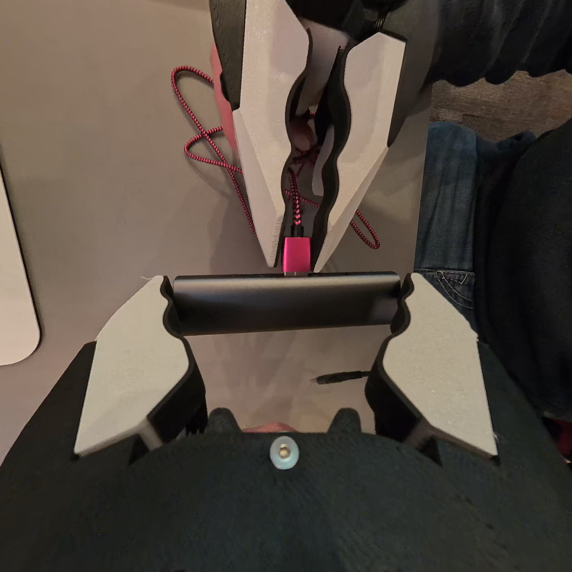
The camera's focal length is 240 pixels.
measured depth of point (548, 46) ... 9.0 inches
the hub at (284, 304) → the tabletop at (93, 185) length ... 8.8 inches
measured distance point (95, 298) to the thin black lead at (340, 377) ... 11.3 inches
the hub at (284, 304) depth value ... 4.5 inches
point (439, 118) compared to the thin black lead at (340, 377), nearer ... The thin black lead at (340, 377)
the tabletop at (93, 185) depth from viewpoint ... 8.5 inches
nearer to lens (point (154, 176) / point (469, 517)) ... Point (469, 517)
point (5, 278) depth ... 8.3 inches
